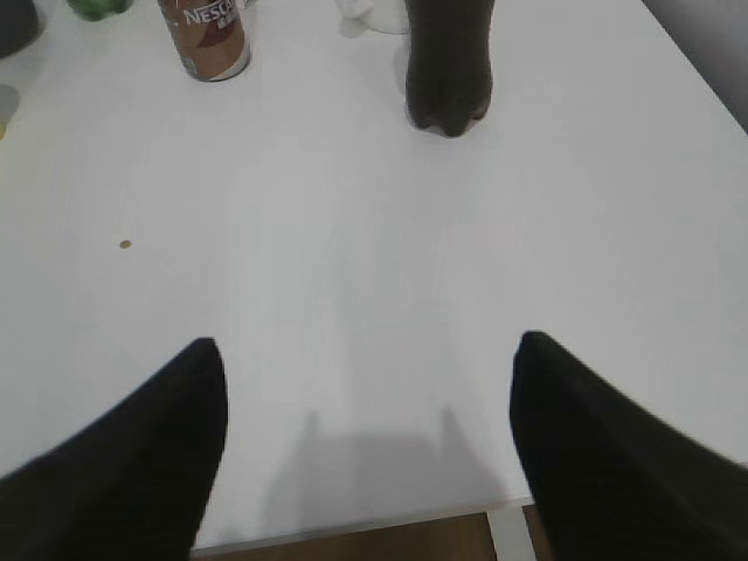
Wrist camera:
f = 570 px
1. Figure out the three-component gripper-frame offset to the dark bottle at (x=452, y=102). Use cm.
right 5.5, then up 1.5, then forward 25.9
2. Can you see if the coffee at (x=206, y=28) is left of the fingertips? Answer yes or no.
Yes
3. need the TCP aimed at the coffee at (x=206, y=28), camera frame up or down?
up
4. Need depth of the coffee at (x=206, y=28) from the camera. Use cm. Leave out the unit.
40.5
